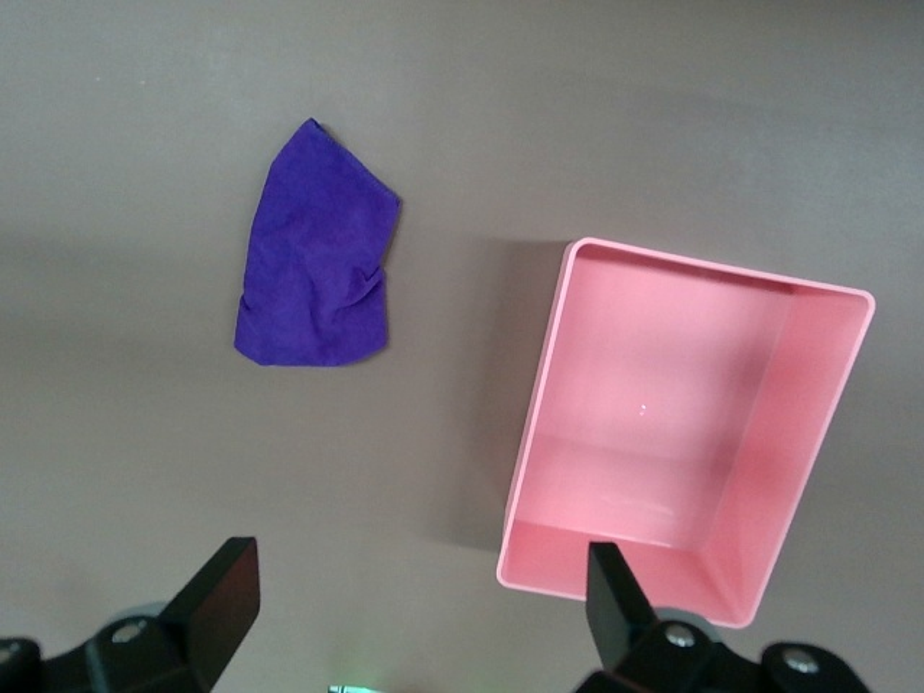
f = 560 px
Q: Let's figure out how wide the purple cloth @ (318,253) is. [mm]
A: 129 millimetres
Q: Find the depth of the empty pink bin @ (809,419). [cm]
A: 47.8 centimetres
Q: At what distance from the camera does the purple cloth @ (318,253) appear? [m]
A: 0.527 metres
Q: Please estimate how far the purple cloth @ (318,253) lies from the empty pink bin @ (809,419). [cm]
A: 46.3 centimetres
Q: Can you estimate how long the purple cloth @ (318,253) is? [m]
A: 0.216 metres
